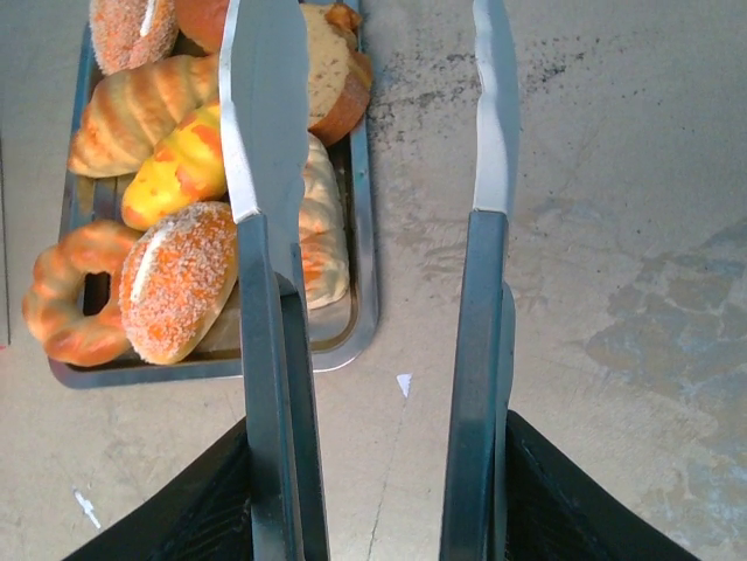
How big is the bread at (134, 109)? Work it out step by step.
True size ≈ 13.0 cm
Edge pixels: (71, 171), (190, 56)
Size in pixels = √((190 - 71)² + (171 - 56)²) = 165 px
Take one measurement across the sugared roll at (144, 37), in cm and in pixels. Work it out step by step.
True size ≈ 6.3 cm
Edge pixels: (91, 37), (175, 37)
Size in pixels = 175 - 91 = 84 px
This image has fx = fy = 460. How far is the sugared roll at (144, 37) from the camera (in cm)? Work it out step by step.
Depth = focal length × true size / size in pixels = 460 × 6.3 / 84 = 34.5 cm
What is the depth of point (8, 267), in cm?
38.1
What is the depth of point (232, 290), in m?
0.319
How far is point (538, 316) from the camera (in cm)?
26.1
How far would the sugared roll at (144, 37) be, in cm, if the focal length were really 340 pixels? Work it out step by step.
Depth = focal length × true size / size in pixels = 340 × 6.3 / 84 = 25.5 cm
